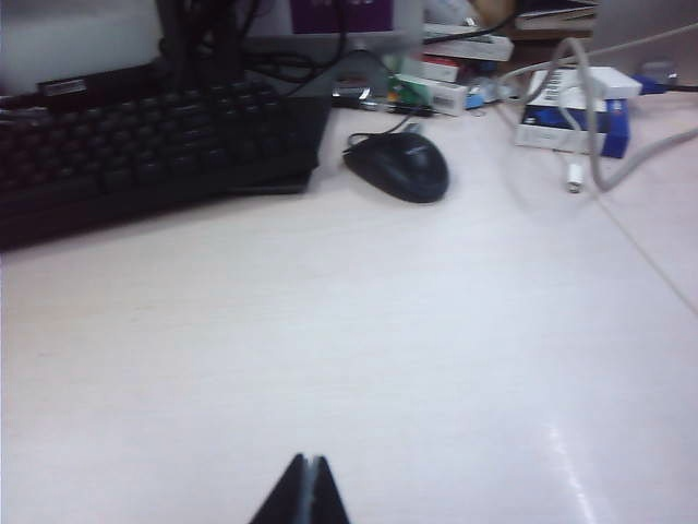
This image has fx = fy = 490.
Given the spot at [211, 474] and the spot at [10, 36], the farther one from the lens is the spot at [10, 36].
The black keyboard at [143, 143] and the black mouse at [398, 166] sit about 207 millimeters from each other.
Looking through the camera, the spot at [592, 209] is about 386 millimeters away.
The camera depth at the black keyboard at [143, 143] is 402 millimeters.
